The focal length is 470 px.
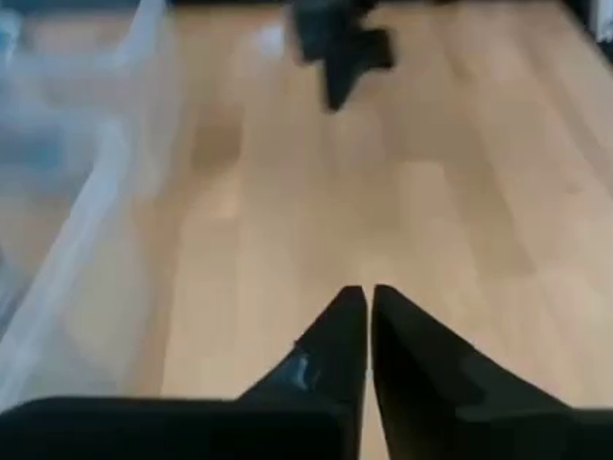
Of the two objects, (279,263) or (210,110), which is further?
(210,110)

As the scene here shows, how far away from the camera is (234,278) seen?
1.196 feet

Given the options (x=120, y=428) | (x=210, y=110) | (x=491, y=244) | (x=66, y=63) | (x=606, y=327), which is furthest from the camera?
(x=210, y=110)

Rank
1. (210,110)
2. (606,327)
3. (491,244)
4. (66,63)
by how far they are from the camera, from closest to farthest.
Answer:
1. (66,63)
2. (606,327)
3. (491,244)
4. (210,110)

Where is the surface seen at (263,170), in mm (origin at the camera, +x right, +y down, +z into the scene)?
(-40, -55, 437)

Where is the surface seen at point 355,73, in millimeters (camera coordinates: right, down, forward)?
(39, -126, 380)

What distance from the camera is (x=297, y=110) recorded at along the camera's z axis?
1.617ft

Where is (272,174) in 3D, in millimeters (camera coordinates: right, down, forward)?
(-31, -51, 434)

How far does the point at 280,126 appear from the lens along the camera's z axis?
1.561ft

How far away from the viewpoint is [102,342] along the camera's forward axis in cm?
33.0

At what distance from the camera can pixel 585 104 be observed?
503 mm

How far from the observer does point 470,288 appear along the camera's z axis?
0.360 meters

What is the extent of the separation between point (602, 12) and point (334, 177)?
436 millimetres

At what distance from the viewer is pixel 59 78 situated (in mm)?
307

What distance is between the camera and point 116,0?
0.633 m

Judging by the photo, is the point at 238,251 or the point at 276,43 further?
the point at 276,43

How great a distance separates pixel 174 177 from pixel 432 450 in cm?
40.1

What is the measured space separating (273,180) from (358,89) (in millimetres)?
163

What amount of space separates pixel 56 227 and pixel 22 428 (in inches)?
16.04

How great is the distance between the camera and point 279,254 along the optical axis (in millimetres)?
378

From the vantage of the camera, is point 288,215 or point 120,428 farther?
point 288,215

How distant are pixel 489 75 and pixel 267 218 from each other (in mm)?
322

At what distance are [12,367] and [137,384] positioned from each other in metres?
0.148
